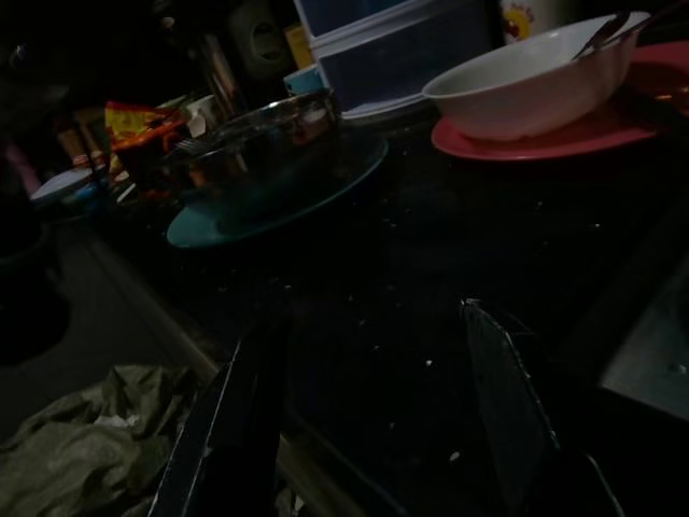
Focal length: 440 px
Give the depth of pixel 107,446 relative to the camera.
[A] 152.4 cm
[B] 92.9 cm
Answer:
B
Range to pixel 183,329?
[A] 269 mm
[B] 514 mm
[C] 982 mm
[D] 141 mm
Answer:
A
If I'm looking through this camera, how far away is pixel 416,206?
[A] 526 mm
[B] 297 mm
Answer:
B
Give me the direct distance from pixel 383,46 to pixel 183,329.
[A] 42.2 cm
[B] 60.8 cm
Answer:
A
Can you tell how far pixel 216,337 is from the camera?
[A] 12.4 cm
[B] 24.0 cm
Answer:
B
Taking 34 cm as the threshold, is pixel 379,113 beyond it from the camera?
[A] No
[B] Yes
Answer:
B
